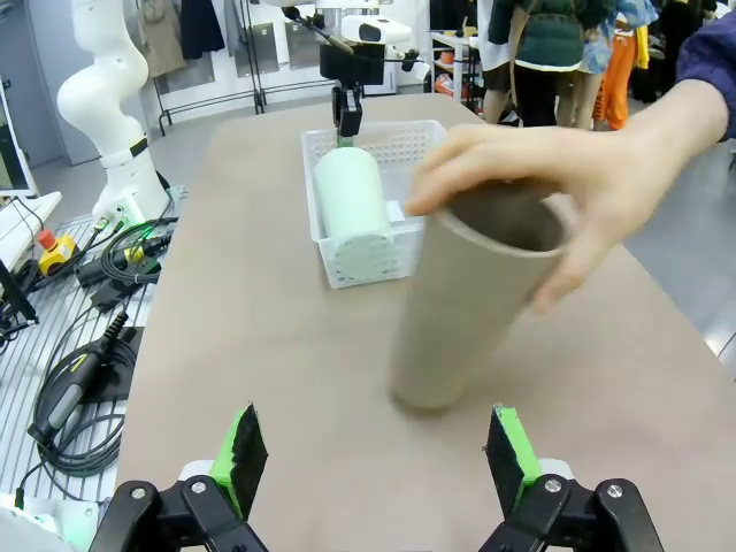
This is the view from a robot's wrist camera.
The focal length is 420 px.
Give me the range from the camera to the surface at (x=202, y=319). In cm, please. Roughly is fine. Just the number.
42
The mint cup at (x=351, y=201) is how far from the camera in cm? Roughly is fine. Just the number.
43
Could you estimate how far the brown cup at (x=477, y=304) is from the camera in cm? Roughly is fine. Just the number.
22
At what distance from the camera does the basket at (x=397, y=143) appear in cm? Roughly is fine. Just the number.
61
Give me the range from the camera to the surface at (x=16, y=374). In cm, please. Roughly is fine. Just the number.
55
